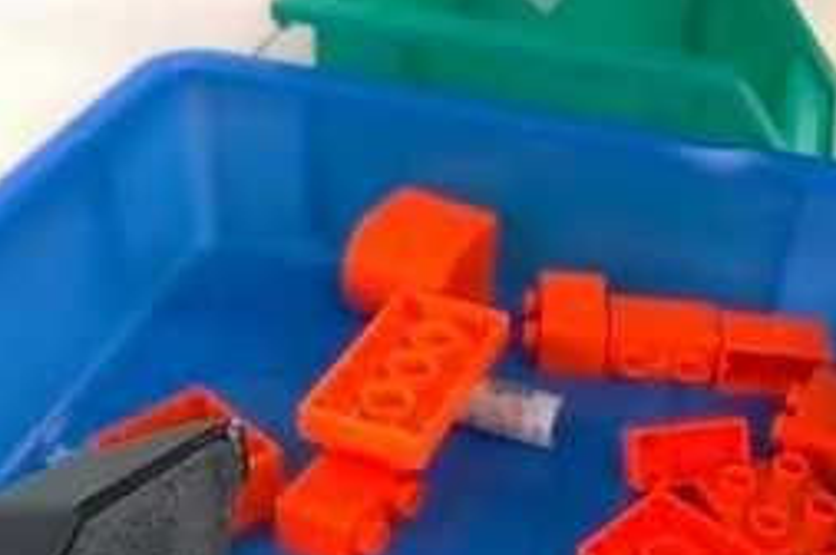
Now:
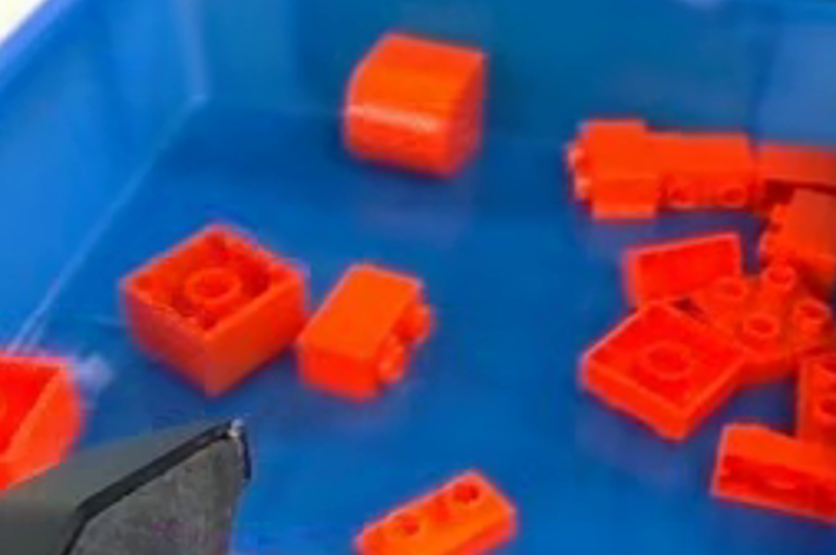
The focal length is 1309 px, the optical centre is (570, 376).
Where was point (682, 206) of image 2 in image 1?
[693, 384]
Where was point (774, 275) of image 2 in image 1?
[786, 464]
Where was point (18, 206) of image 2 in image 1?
out of view
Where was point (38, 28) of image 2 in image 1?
[31, 173]
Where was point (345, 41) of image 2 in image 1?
[356, 193]
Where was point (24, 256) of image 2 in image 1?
out of view
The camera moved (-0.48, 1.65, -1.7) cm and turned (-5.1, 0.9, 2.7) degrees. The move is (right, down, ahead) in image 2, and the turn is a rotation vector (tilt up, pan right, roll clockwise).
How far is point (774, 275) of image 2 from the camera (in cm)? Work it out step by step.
In image 1: (786, 464)
Lens distortion: small
With the camera's turn undone = (786, 464) rotated by (5.1, -0.9, -2.7) degrees = (766, 338)
Parallax in y = 338 - 275 = 63 px
Pixels from centre = 338 - 376 = -38 px
Depth = (focal length * move down - pixels from centre * move ahead) / parallax = (1309 * 1.65 - (-38) * (-1.7)) / 63 = (2159.85 - 64.6) / 63 = 2095.25 / 63 = 33.3 cm
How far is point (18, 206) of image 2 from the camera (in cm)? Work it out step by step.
In image 1: out of view, so can't triangulate
Estimated depth ≈ 30.5 cm
